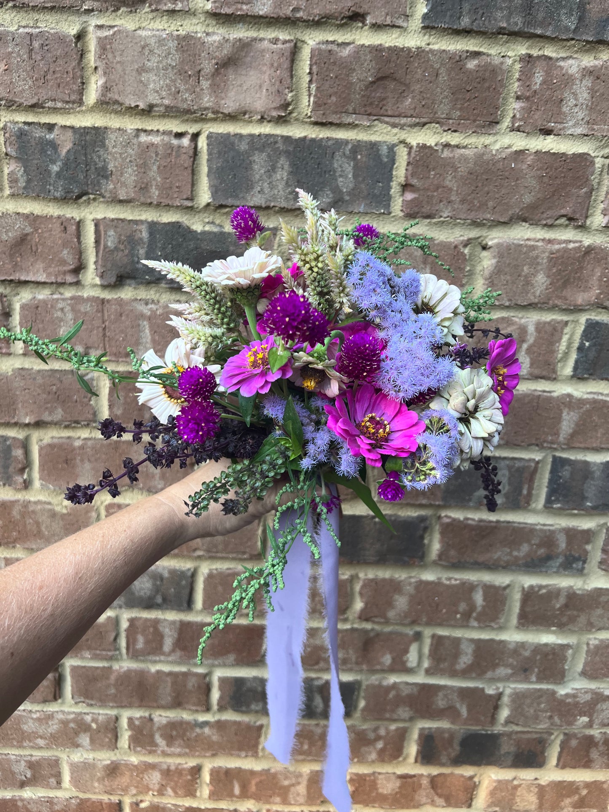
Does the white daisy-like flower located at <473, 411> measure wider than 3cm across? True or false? true
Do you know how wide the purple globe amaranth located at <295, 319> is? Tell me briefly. Something like 3.3cm.
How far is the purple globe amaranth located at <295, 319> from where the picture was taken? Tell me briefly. Close to 46.0cm.
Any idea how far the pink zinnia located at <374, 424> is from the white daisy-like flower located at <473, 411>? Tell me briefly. 7.7cm
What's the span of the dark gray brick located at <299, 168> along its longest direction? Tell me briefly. close to 18.3cm
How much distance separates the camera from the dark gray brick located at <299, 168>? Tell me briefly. About 66.1cm from the camera.
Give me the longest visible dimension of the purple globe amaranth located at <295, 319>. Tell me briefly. Around 4.7cm long.
